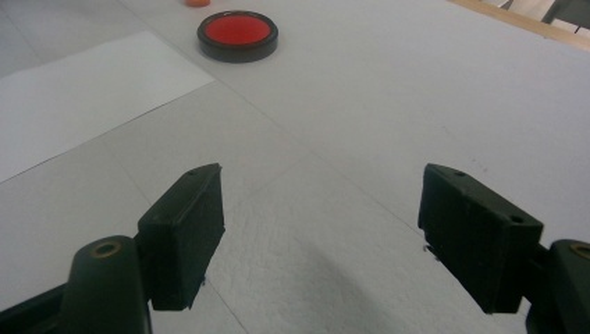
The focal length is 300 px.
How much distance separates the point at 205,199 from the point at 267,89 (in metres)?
0.16

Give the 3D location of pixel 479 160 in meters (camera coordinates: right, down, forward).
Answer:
(0.118, -0.004, 0.192)

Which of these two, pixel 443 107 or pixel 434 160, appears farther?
pixel 443 107

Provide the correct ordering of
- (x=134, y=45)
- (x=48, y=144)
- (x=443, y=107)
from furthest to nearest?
1. (x=134, y=45)
2. (x=443, y=107)
3. (x=48, y=144)

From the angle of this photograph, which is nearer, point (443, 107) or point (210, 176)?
point (210, 176)

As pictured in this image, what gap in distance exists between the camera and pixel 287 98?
0.729 feet

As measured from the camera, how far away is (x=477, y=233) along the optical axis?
0.239ft

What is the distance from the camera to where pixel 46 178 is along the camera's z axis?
166 mm

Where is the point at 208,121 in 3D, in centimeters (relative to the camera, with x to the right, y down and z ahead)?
(-5.8, -3.0, 20.2)

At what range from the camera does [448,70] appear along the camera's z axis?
10.18 inches

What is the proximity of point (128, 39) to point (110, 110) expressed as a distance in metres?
0.10

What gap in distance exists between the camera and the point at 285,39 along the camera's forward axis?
0.28 metres

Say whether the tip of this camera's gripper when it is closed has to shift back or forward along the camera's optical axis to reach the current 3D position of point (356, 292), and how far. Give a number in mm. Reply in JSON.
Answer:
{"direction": "forward", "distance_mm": 23}

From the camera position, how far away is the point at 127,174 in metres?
0.17

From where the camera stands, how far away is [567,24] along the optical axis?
127.2cm

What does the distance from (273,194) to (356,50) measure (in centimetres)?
17.2

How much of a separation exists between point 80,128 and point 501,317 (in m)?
0.25

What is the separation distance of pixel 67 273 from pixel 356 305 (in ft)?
0.42

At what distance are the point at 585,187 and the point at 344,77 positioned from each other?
0.563ft

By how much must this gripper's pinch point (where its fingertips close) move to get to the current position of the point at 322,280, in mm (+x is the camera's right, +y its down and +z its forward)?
(4, 46, 26)

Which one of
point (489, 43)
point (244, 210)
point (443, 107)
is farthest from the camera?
point (489, 43)

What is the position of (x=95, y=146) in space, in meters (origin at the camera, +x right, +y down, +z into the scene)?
(-0.121, -0.012, 0.182)

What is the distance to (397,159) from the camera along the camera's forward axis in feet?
0.62

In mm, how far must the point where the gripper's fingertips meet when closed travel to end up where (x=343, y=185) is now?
64

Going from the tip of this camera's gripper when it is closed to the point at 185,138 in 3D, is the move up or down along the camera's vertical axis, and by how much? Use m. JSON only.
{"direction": "up", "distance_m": 0.024}

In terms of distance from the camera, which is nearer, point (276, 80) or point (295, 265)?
point (295, 265)

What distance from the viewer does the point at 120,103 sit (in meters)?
0.21
